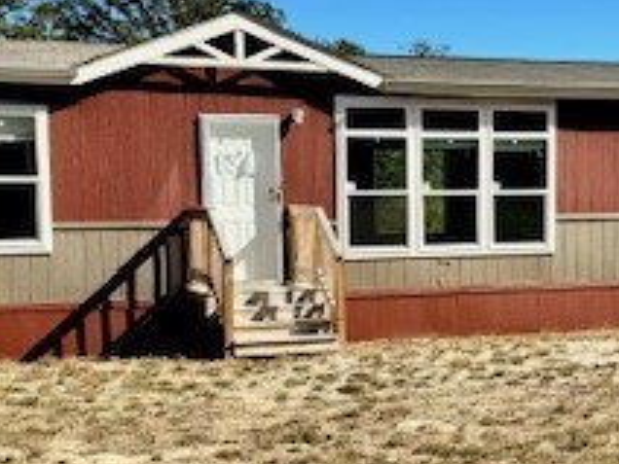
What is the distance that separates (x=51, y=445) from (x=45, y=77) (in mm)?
4389

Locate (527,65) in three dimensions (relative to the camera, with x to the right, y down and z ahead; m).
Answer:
(2.79, -2.14, 13.23)

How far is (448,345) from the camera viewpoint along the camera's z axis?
10.8 meters

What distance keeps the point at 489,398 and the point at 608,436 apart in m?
1.52

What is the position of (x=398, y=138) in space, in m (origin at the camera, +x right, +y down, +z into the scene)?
(0.98, -1.02, 11.46)

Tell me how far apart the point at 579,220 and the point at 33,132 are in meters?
5.77

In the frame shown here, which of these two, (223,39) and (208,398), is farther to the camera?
(223,39)

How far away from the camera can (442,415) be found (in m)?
7.56

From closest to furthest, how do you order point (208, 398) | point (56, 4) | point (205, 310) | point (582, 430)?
point (582, 430)
point (208, 398)
point (205, 310)
point (56, 4)

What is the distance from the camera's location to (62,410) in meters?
8.36

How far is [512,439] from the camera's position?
6.75 metres

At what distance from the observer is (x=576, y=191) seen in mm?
11588

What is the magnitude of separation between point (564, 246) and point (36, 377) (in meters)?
5.61

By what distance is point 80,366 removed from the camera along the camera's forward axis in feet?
33.7

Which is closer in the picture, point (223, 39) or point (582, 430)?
point (582, 430)

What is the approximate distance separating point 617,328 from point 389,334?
8.72 ft

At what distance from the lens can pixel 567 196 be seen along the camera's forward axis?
37.9 ft

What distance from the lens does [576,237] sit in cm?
1164

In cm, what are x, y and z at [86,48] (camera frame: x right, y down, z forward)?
(-250, -213, 1271)

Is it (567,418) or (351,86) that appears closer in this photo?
(567,418)

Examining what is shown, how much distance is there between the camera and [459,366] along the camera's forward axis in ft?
31.5

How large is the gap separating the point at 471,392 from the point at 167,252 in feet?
12.8

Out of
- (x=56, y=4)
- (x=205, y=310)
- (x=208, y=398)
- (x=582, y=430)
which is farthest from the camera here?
(x=56, y=4)
